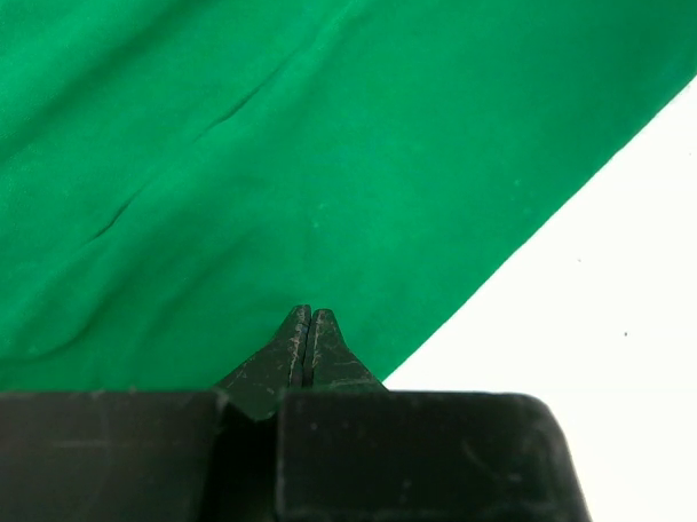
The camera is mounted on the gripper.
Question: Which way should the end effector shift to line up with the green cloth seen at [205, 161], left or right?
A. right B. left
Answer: B

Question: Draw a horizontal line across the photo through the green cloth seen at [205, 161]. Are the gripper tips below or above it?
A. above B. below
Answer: B

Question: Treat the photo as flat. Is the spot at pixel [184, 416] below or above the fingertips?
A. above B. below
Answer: B

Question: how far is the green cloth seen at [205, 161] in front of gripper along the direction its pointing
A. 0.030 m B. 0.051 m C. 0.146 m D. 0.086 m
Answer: B

